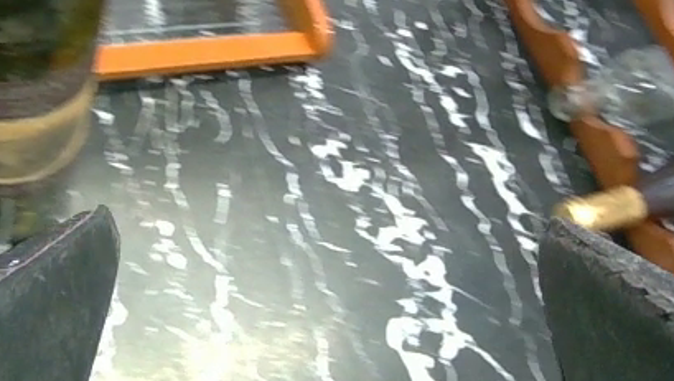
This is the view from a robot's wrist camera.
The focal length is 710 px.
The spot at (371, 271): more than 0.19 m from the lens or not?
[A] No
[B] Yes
B

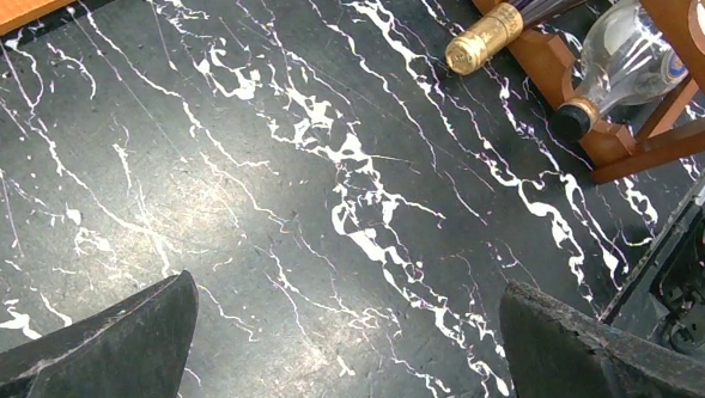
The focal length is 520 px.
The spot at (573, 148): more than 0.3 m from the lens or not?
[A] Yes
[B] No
A

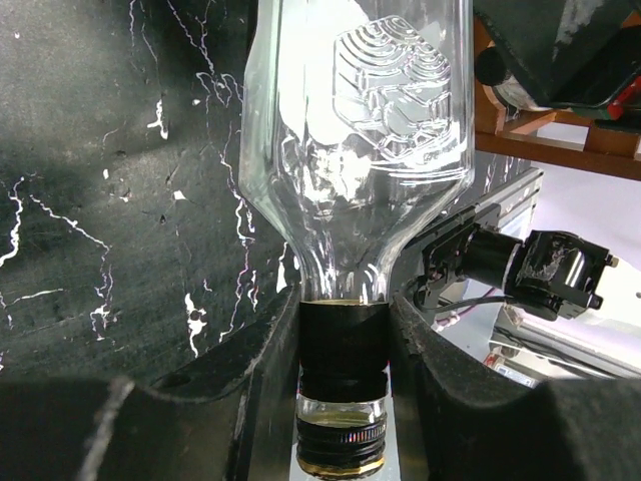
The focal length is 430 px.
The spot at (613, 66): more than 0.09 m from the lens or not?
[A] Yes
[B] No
A

